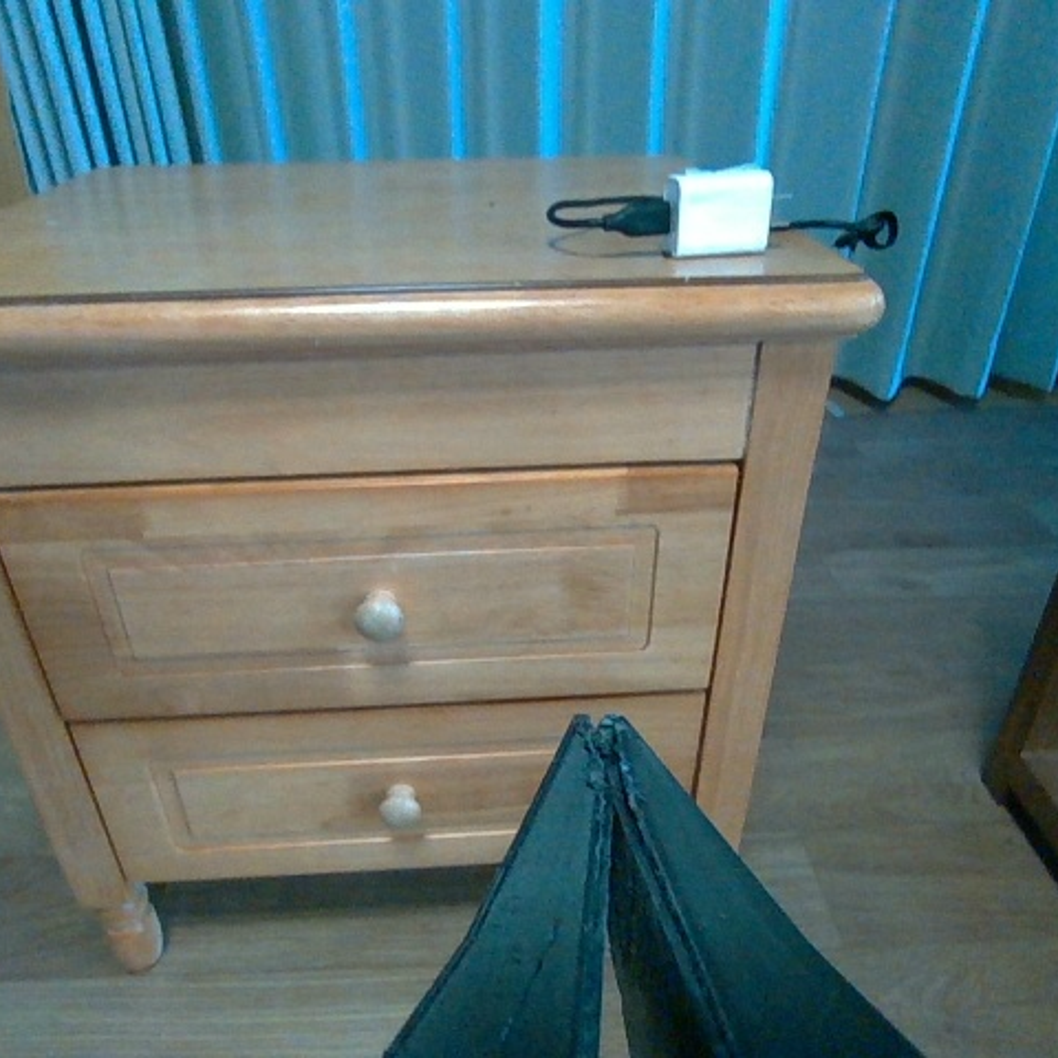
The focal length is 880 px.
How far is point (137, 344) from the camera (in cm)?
37.6
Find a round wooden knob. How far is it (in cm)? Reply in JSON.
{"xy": [380, 618], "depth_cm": 45.1}
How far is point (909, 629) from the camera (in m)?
1.011
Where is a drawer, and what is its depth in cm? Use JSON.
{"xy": [344, 594], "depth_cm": 46.0}
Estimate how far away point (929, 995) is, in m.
0.625
